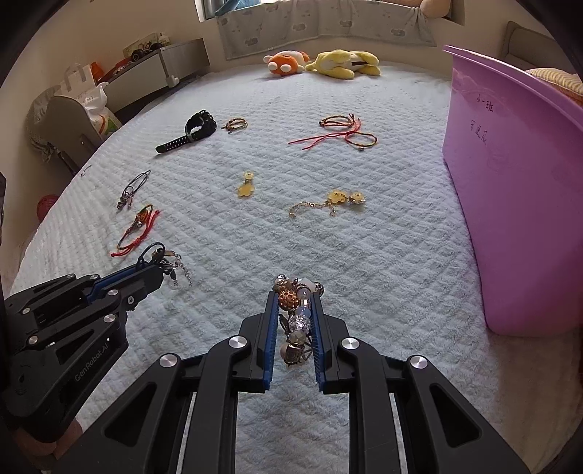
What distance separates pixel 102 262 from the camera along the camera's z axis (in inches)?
8.81

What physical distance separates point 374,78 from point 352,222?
27.65 inches

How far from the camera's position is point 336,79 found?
0.554 meters

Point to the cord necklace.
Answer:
(166, 261)

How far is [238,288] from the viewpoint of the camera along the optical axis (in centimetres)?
18.8

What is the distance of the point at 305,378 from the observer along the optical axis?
141 mm

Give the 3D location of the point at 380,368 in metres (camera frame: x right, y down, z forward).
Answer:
(0.028, 0.039, 0.061)

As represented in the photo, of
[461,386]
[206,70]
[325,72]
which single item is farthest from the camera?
[206,70]

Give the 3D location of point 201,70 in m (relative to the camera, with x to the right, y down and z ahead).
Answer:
(-0.523, -1.020, 0.898)

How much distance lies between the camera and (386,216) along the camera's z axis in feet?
0.714

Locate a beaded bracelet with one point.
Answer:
[293, 314]

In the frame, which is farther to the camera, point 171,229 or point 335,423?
point 171,229

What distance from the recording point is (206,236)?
0.740 ft

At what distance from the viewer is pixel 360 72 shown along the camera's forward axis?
1.997 feet

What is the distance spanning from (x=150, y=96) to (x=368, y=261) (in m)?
1.226

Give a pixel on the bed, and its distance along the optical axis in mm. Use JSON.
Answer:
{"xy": [383, 255], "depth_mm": 191}

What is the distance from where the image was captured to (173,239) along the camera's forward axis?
0.228 m

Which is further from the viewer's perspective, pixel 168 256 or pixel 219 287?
pixel 219 287

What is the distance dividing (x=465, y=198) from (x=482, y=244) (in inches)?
2.73

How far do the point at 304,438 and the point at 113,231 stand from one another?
349mm
